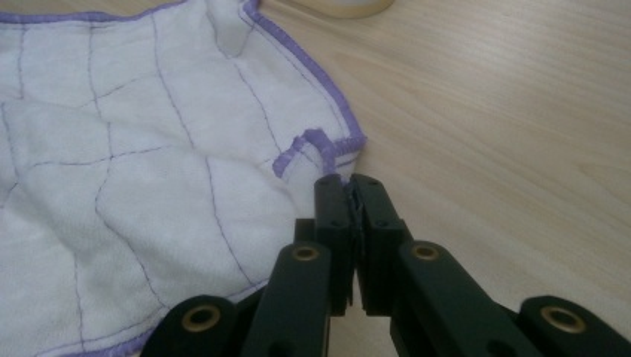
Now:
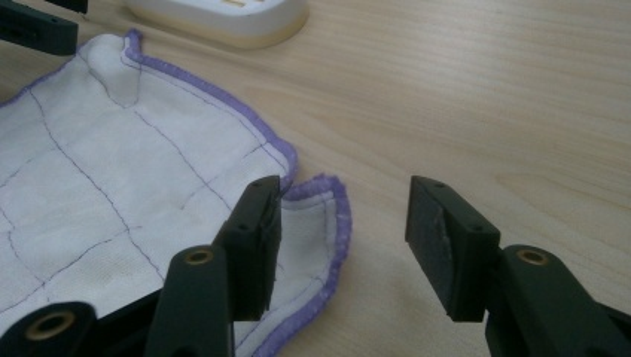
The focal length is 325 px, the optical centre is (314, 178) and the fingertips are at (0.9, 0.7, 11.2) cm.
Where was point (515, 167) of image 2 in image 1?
[598, 159]
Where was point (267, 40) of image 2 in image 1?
[357, 12]
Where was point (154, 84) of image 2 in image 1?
[260, 44]
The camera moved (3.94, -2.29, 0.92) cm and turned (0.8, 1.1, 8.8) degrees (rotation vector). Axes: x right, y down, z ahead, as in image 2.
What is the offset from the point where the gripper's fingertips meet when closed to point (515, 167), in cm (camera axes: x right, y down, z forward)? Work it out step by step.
In image 1: (598, 159)
Lens distortion: small
Corrected for the turn = (598, 159) rotated by (-0.8, -1.1, -8.8) degrees = (581, 122)
Shift in x = 581 - 515 = 66 px
Pixels from centre = 581 - 314 = 267 px
Depth = (focal length * move right - pixels from centre * move ahead) / shift = (325 * 3.94 - 267 * 0.92) / 66 = (1280.5 - 245.64) / 66 = 1034.86 / 66 = 15.7 cm
Right of the camera = (x - centre x) * depth / focal length = (515 - 314) * 15.7 / 325 = 9.7 cm
Down from the camera = (y - centre y) * depth / focal length = (167 - 178) * 15.7 / 325 = -0.5 cm
Offset = (right, down, depth) - fingertips = (9.7, -0.5, 15.7) - (0.9, 0.7, 11.2) = (8.8, -1.2, 4.5) cm
Between the fingers? no
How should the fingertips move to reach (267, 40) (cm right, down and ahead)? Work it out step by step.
In image 1: (357, 12)
Lens distortion: small
Corrected for the turn = (357, 12) rotated by (-0.8, -1.1, -8.8) degrees = (325, 14)
Shift in x = 325 - 267 = 58 px
Pixels from centre = 325 - 314 = 11 px
Depth = (focal length * move right - pixels from centre * move ahead) / shift = (325 * 3.94 - 11 * 0.92) / 58 = (1280.5 - 10.12) / 58 = 1270.38 / 58 = 21.9 cm
Right of the camera = (x - centre x) * depth / focal length = (267 - 314) * 21.9 / 325 = -3.2 cm
Down from the camera = (y - centre y) * depth / focal length = (40 - 178) * 21.9 / 325 = -9.3 cm
Offset = (right, down, depth) - fingertips = (-3.2, -9.3, 21.9) - (0.9, 0.7, 11.2) = (-4.1, -10.0, 10.7) cm
Between the fingers? no
